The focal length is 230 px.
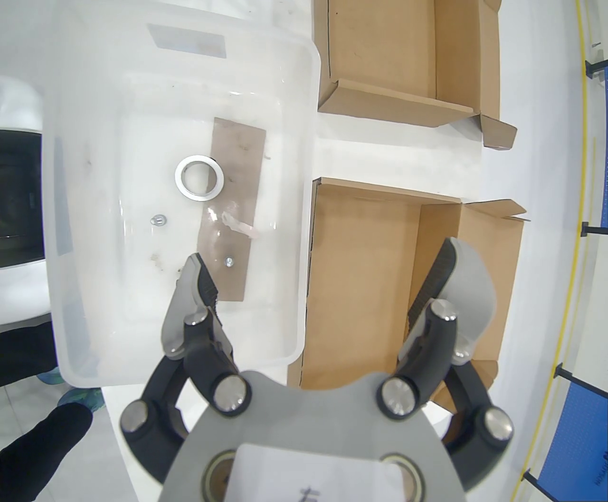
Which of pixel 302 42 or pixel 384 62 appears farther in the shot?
pixel 384 62

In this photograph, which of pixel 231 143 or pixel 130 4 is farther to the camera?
pixel 231 143

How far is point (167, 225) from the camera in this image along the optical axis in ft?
0.819

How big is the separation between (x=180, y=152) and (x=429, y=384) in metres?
0.289

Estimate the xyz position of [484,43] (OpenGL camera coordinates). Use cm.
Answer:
(24.1, 27.2, -30.0)

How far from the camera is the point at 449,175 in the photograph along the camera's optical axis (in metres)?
0.391

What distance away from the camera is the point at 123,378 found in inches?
6.76

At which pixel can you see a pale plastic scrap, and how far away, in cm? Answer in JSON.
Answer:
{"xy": [241, 227], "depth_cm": 27.8}

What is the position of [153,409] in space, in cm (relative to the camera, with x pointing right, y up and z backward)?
(-5.0, -5.3, -6.6)

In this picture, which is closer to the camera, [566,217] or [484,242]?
[484,242]

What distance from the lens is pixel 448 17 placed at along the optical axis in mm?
323

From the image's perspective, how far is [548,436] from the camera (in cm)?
224.2

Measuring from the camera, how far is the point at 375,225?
341 millimetres

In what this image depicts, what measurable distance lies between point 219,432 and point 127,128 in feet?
0.958

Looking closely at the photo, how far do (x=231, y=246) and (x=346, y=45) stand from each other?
0.302 m

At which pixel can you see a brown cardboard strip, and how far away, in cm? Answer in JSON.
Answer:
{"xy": [232, 209], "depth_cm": 27.2}

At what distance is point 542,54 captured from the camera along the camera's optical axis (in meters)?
1.605

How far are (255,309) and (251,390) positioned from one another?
0.248 metres

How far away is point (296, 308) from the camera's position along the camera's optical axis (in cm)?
21.8

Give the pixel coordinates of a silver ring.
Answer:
(198, 177)

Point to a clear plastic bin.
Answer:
(307, 143)

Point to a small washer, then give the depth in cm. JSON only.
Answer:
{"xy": [158, 221], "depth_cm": 24.4}

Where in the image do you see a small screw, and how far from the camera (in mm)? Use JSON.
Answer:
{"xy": [229, 261], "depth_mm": 278}
